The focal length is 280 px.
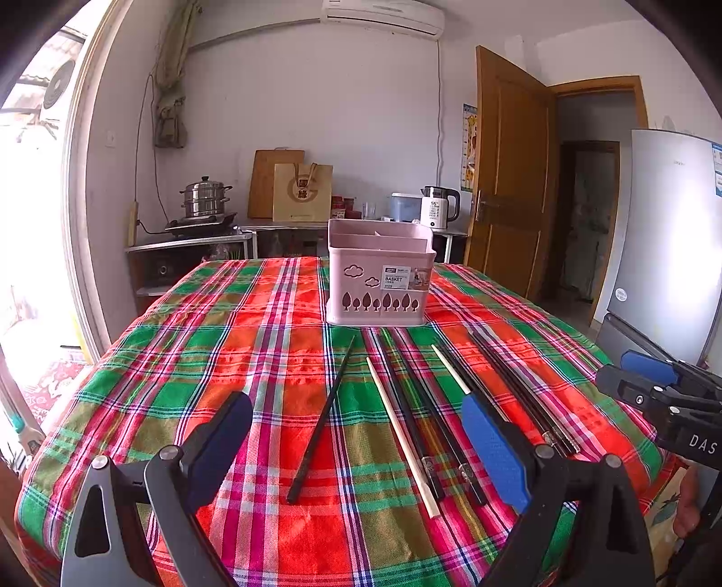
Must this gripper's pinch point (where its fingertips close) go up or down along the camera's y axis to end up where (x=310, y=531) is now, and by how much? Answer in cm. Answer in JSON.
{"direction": "down", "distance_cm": 9.9}

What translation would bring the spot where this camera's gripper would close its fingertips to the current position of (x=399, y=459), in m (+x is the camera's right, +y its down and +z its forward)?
(0.032, 0.076, 0.062)

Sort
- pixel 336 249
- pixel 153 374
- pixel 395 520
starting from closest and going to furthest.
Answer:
pixel 395 520, pixel 153 374, pixel 336 249

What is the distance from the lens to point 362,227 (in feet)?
1.397

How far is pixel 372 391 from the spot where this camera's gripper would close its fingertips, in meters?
0.141

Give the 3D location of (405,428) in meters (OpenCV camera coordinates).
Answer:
(0.041, 0.096, 0.221)

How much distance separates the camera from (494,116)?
1.128m

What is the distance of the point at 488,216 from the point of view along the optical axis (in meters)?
1.384

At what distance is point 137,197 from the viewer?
1.049 m

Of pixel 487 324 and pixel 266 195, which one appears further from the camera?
pixel 266 195

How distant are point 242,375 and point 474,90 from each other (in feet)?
7.427

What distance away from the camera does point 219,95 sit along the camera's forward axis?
3.852ft

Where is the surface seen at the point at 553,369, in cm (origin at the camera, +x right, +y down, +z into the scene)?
(26.5, 7.2, 30.4)

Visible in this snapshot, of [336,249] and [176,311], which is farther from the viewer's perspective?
[176,311]

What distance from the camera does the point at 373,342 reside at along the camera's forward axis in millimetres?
353

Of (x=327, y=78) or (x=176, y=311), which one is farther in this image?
(x=327, y=78)

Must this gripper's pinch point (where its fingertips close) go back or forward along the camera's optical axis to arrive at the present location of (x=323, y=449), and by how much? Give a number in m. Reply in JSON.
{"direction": "forward", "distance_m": 0.067}

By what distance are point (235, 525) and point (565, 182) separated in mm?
3767

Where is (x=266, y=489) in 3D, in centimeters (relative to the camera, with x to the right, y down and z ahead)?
(-6.3, 11.9, 15.6)

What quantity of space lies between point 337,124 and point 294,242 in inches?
31.85

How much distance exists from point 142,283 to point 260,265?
44.48 inches

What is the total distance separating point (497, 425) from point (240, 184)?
5.927 feet

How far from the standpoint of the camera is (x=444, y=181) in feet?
5.531

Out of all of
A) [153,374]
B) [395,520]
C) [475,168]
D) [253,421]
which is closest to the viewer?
[395,520]

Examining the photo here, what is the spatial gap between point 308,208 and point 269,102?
2.699ft

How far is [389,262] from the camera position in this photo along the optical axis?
1.179ft

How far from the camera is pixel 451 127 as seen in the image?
4.972 ft
